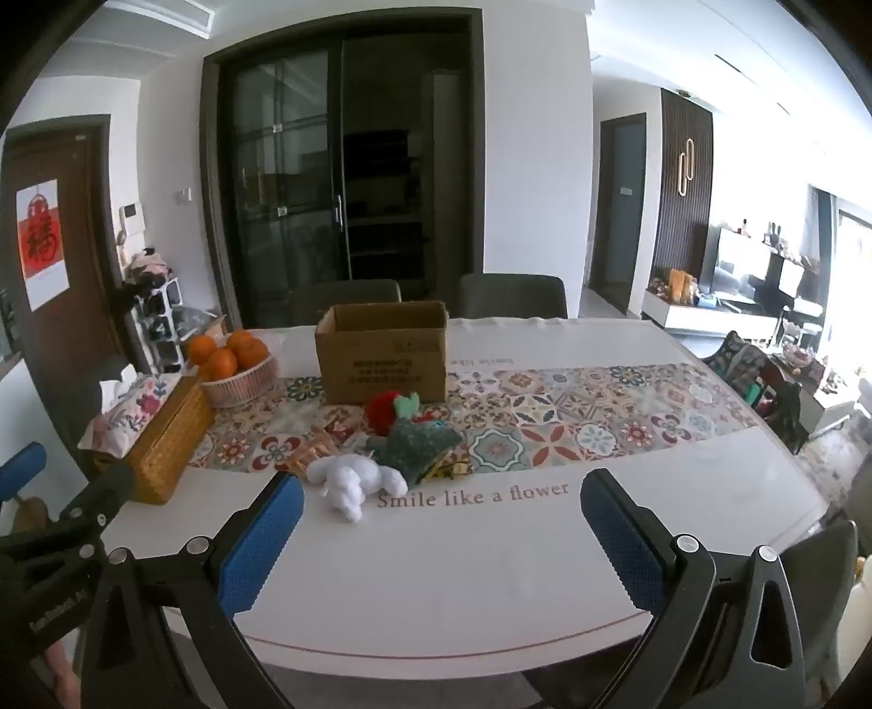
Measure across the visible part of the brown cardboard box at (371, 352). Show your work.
Actual size ~ 23.0 cm
Endpoints: (317, 354), (445, 351)
Size in pixels = sqrt((445 - 317)**2 + (354 - 351)**2) = 128 px
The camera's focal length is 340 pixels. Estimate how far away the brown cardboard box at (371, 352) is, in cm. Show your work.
Distance = focal length * actual size / size in pixels = 340 * 23.0 / 128 = 61.1 cm
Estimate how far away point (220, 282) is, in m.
1.637
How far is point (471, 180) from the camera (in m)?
1.547
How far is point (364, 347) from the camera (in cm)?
57.2
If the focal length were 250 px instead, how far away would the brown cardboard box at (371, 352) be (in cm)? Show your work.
Distance = focal length * actual size / size in pixels = 250 * 23.0 / 128 = 44.9 cm
